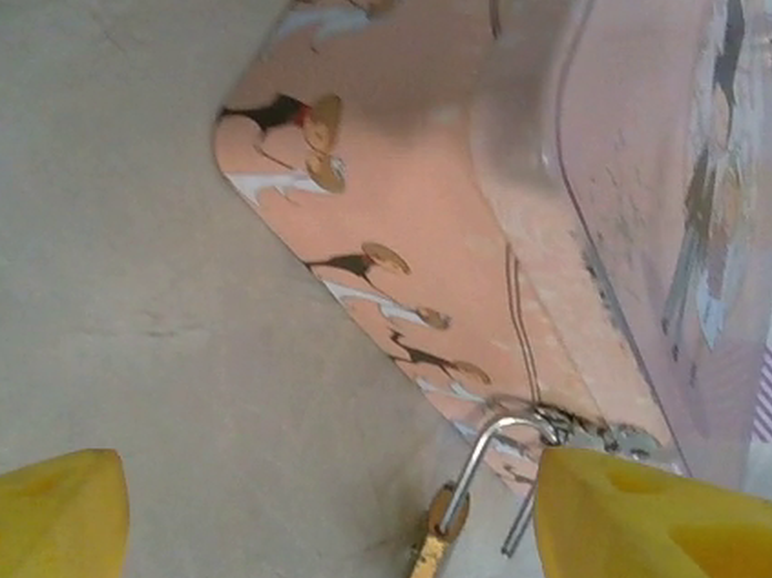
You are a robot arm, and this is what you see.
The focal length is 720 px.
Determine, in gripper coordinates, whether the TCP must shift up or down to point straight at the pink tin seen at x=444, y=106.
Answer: Up
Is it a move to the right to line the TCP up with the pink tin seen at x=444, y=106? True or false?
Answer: True
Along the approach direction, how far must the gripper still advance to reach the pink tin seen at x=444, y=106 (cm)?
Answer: 5.8 centimeters
